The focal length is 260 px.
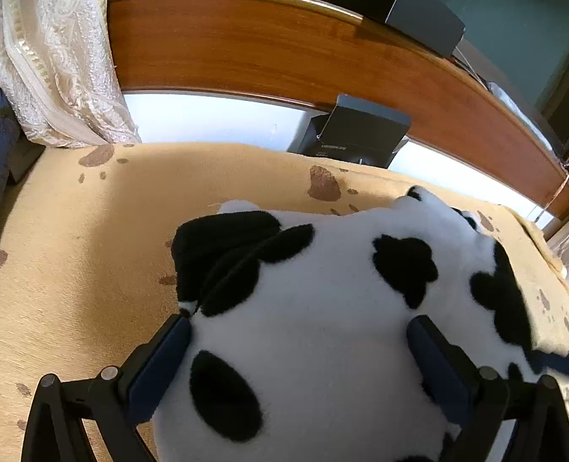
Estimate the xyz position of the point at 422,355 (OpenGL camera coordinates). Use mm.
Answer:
(56, -51, -87)

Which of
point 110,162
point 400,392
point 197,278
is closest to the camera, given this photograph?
point 400,392

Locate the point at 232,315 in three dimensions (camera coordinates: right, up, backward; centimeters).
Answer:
(-2.2, -3.6, -10.6)

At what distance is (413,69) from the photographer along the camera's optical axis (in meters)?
0.203

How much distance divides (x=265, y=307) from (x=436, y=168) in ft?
1.097

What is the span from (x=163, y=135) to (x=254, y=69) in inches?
4.93

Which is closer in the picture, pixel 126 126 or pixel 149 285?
pixel 149 285

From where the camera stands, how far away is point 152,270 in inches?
6.05

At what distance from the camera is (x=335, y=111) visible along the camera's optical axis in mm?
215

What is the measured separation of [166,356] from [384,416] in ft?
0.286

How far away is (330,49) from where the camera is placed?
193 mm

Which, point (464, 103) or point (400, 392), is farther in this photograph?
point (464, 103)

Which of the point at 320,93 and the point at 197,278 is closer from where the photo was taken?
the point at 197,278

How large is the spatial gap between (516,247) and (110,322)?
0.539 metres

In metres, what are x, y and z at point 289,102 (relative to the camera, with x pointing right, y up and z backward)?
(0.003, 0.131, -0.243)

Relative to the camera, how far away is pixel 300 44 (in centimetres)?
18.9

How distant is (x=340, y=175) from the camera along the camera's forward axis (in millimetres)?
260

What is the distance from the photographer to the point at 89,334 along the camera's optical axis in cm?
11.4

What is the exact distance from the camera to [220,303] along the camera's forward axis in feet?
0.360

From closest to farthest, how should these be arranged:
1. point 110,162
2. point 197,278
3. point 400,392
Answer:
point 400,392 → point 197,278 → point 110,162

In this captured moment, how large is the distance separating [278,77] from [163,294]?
0.209 m

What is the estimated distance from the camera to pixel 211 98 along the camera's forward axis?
0.231 meters

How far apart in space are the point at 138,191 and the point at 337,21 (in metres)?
0.222
